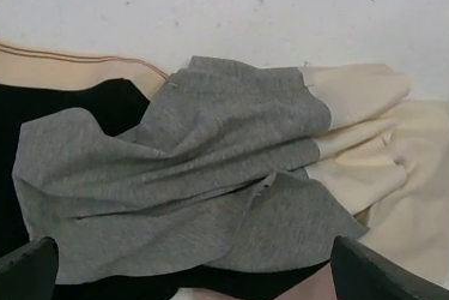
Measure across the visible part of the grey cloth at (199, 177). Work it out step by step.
Actual size: about 21.0 cm
Endpoints: (29, 230), (314, 142)
Apparent size = sqrt((314 - 29)^2 + (230 - 142)^2) = 298 px
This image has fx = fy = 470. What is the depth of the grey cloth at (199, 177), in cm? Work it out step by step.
Distance = focal length * actual size / apparent size = 470 * 21.0 / 298 = 33.1 cm
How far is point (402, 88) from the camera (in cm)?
36.8
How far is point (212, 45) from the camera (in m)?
0.387
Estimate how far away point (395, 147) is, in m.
0.369
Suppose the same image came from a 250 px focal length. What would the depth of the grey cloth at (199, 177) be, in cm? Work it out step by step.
Distance = focal length * actual size / apparent size = 250 * 21.0 / 298 = 17.6 cm
